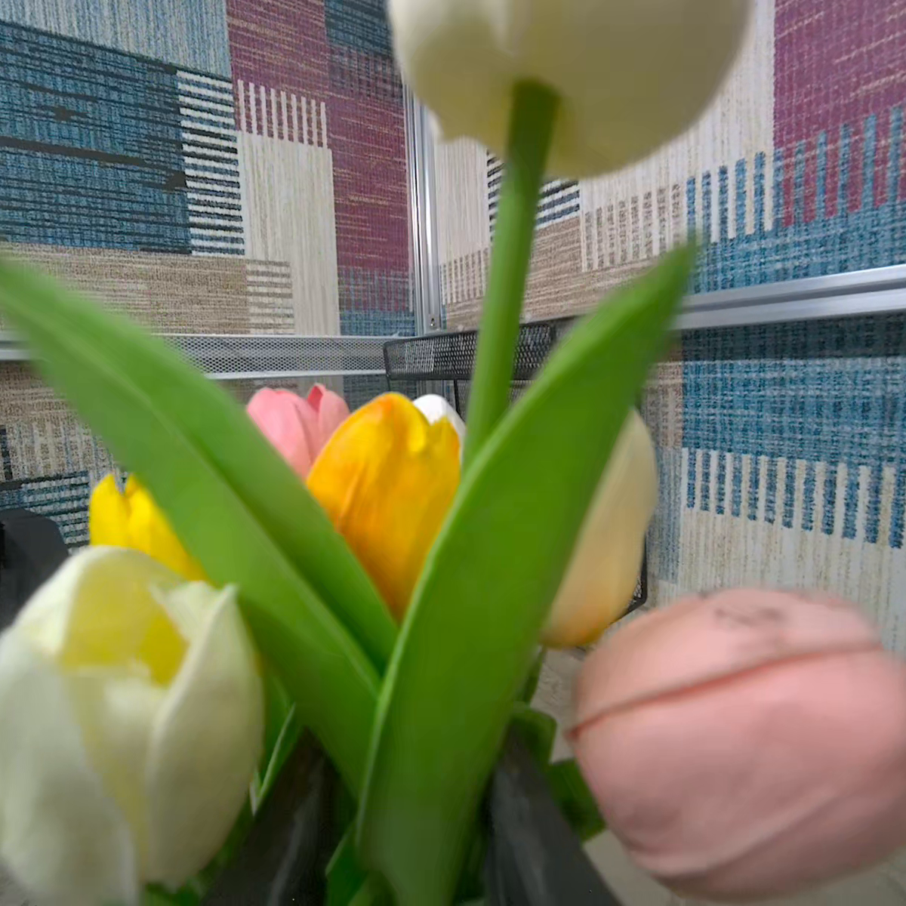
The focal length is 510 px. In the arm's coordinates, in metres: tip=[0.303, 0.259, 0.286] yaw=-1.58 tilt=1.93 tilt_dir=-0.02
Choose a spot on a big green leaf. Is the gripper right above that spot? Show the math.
Big green leaf: pixel (248, 520)
Where the gripper would land: (403, 738)
Gap right in the image ≈ -0.020 m
Gap up in the image ≈ -0.018 m (measured in the arm's xy plane; from this camera angle, the point appears above the landing spot)
Image right, in the arm's axes = (cos(yaw), sin(yaw)) = (cos(-1.58), sin(-1.58)) = (-0.009, -1.000)
Image up, in the arm's axes = (-sin(yaw), cos(yaw)) = (1.000, -0.009)
Move = gap right × image right + gap up × image up = -0.020 × (-0.009, -1.000) + (-0.018) × (1.000, -0.009) = (-0.018, 0.020) m
New position = tip + move = (0.303, 0.259) + (-0.018, 0.020) = (0.285, 0.279) m
Length of the move = √((-0.018)² + 0.020²) = 0.027 m
Lined up (within 0.02 m)? 0.027 ≥ 0.02, so no
